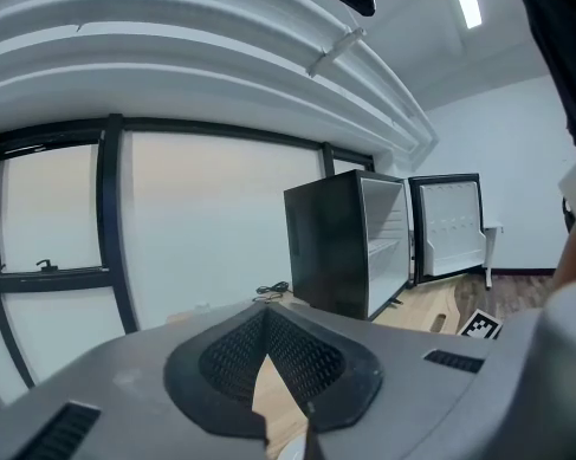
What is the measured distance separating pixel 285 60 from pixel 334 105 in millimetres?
640

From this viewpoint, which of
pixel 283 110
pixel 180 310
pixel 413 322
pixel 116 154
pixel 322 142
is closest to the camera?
pixel 413 322

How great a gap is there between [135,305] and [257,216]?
0.937m

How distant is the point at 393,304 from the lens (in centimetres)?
64.2

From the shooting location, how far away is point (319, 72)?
88.4 centimetres

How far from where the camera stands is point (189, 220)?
0.944 meters

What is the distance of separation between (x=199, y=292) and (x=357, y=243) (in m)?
0.928

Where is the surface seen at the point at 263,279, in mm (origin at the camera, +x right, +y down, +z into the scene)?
(-169, 351, 1229)

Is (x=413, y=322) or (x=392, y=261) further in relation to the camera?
(x=392, y=261)

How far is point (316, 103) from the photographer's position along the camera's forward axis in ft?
3.921

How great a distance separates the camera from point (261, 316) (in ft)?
0.336

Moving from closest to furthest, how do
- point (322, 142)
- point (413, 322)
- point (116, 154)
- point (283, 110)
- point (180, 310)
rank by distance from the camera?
point (413, 322)
point (116, 154)
point (180, 310)
point (283, 110)
point (322, 142)

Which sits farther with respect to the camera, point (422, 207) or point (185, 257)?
point (185, 257)

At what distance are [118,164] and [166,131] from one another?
0.349m

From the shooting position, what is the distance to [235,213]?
3.664 feet

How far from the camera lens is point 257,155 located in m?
1.217

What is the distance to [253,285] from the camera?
1185 mm

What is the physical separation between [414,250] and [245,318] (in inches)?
33.35

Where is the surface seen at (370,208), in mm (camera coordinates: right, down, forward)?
(401, -98, 839)

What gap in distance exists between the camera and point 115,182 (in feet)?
2.072

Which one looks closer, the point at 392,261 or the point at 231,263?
the point at 392,261

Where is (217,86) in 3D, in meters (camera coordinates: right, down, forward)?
(-0.356, -0.761, 0.729)

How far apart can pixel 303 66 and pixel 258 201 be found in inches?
35.98
